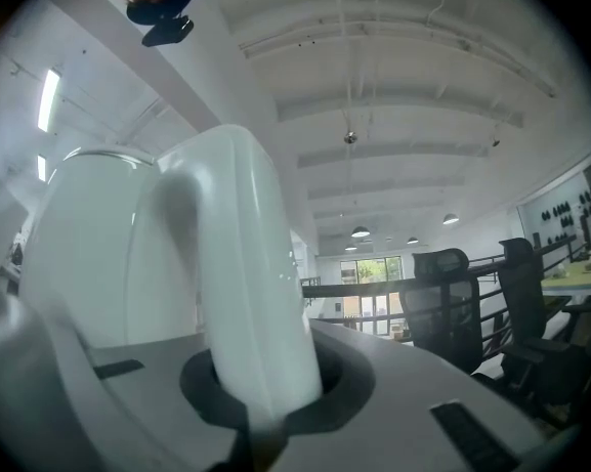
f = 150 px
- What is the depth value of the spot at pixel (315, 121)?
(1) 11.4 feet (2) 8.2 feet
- (2)
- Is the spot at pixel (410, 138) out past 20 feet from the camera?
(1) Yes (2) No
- (2)
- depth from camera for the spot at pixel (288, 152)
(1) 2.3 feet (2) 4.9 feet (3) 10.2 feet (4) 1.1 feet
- (3)
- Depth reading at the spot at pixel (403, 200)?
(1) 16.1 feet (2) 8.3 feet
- (1)
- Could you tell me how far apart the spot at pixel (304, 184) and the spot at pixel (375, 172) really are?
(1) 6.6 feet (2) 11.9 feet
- (1)
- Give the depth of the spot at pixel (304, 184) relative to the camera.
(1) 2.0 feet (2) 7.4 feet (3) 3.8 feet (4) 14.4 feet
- (4)
